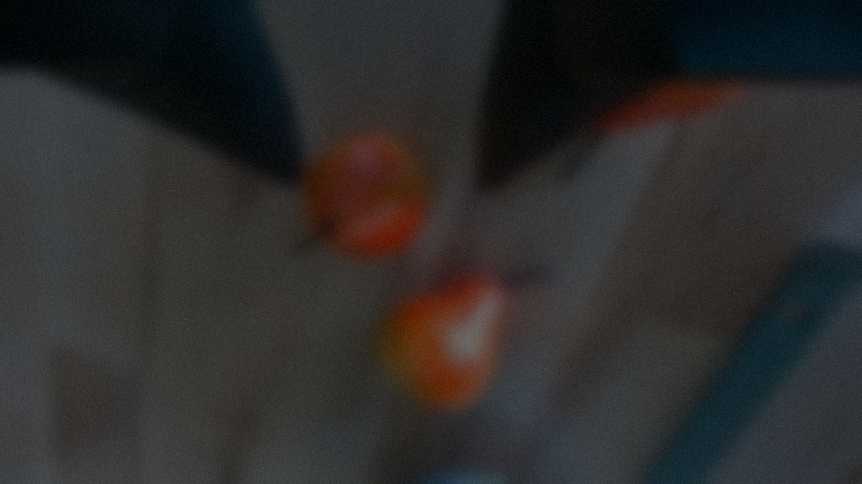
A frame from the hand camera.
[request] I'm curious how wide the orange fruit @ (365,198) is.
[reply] 3.2 centimetres
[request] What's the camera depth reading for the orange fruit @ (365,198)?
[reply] 10.3 centimetres
